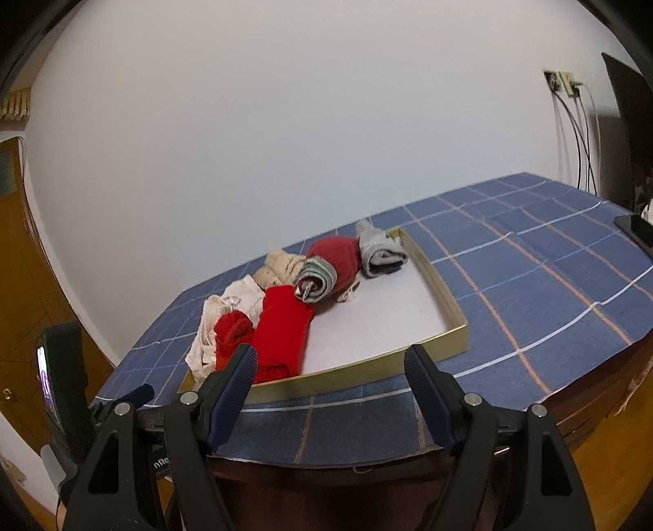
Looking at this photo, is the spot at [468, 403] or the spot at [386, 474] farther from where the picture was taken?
The spot at [386, 474] is more distant.
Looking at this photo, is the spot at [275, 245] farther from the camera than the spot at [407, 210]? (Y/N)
Y.
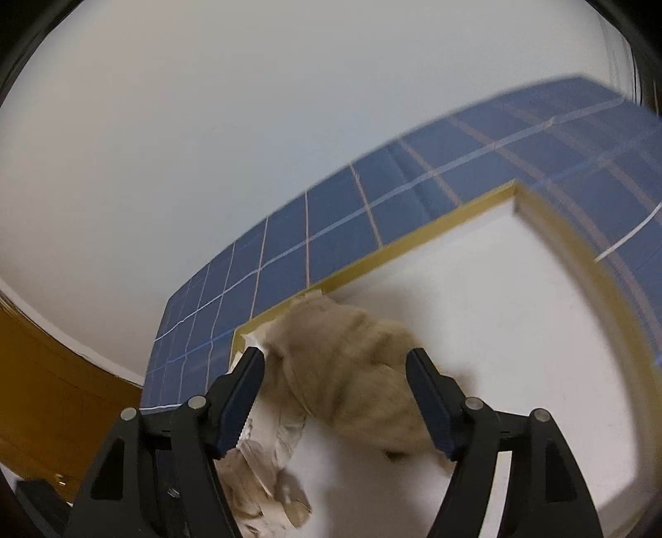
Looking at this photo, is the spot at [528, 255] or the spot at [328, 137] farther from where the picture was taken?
The spot at [328, 137] is more distant.
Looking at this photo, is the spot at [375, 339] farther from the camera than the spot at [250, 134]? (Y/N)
N.
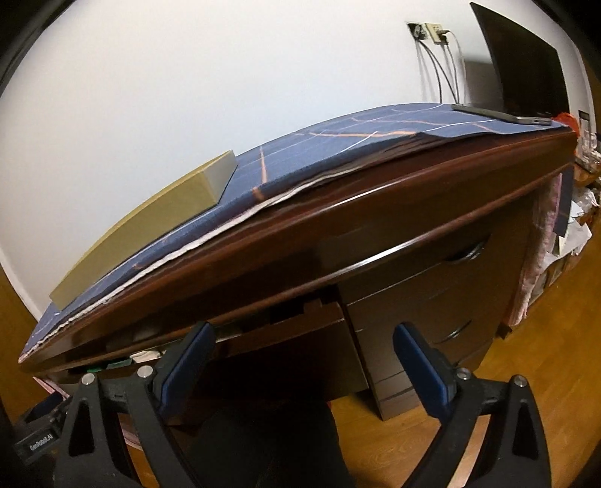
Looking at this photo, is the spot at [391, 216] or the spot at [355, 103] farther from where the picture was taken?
The spot at [355, 103] is more distant.
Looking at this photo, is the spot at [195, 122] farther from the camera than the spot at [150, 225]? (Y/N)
Y.
